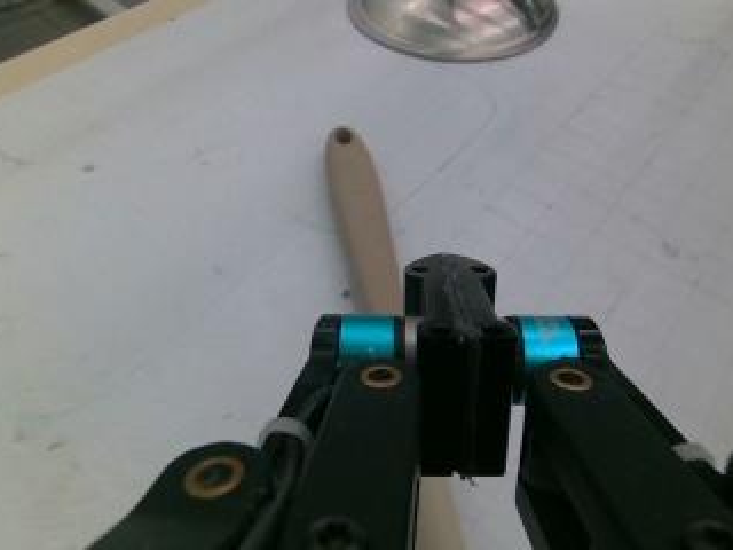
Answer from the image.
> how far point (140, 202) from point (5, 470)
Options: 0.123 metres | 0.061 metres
0.123 metres
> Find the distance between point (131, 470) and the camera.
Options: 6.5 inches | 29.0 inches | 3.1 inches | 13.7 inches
6.5 inches
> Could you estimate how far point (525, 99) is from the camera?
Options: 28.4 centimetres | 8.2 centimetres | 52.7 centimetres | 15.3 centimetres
28.4 centimetres
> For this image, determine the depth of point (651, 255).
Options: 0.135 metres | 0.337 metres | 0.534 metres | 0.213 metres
0.213 metres
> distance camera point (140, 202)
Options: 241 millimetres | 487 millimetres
241 millimetres
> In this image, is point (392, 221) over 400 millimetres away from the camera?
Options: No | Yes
No
